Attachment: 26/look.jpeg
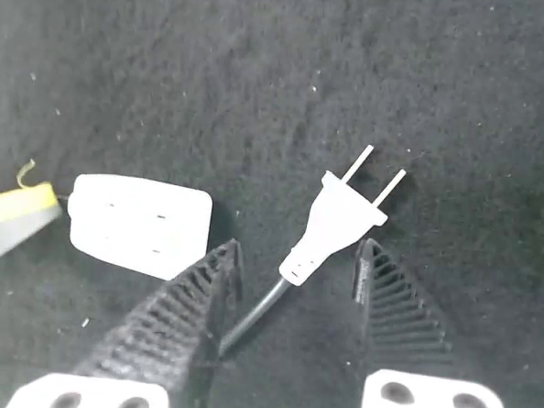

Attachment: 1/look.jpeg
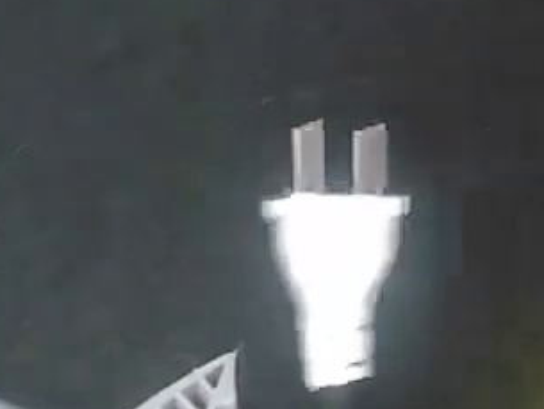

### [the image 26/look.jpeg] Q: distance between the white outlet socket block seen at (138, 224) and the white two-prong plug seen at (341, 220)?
6.9 centimeters

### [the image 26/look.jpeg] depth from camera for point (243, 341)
15.9 centimeters

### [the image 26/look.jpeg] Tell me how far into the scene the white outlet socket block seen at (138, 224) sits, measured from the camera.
14.4 centimeters

